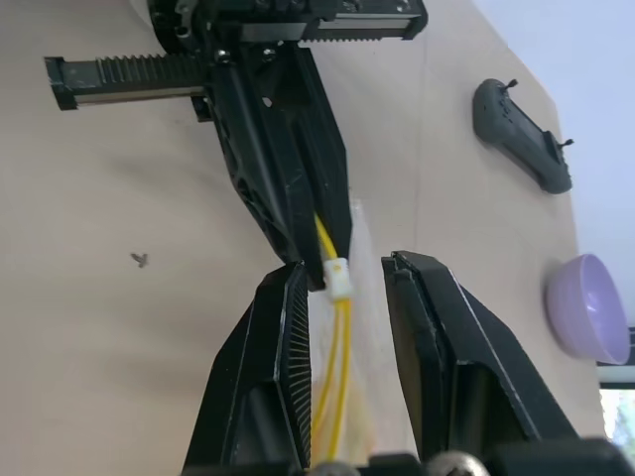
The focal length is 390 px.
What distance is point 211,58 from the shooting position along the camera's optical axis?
0.389 ft

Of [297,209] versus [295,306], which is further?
[297,209]

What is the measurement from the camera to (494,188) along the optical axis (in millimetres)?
451

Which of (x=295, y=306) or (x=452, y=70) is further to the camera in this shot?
(x=452, y=70)

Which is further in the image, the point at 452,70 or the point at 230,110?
the point at 452,70

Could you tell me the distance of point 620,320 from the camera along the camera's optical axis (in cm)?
48.6

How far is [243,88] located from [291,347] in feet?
0.27

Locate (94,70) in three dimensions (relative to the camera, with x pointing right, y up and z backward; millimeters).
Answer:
(-66, 49, -116)

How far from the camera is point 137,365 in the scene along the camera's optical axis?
0.16 m

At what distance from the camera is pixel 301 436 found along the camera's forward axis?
68 mm

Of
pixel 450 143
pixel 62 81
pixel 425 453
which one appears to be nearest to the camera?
pixel 425 453

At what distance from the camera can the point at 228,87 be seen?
0.12 metres

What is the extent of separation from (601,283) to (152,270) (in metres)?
0.57

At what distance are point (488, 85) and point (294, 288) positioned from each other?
496mm

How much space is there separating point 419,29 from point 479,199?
1.021 feet

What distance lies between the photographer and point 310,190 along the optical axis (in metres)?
0.12

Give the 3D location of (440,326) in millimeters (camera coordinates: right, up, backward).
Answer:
(21, -16, -66)

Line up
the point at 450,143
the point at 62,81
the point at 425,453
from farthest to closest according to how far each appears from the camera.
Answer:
1. the point at 450,143
2. the point at 62,81
3. the point at 425,453

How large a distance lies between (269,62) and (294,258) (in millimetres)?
64

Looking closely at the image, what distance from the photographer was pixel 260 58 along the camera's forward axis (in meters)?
0.12

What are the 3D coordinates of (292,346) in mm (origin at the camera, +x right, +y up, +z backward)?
(-4, -20, -70)

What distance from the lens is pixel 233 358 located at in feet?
0.22

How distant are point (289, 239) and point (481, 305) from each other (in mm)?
59
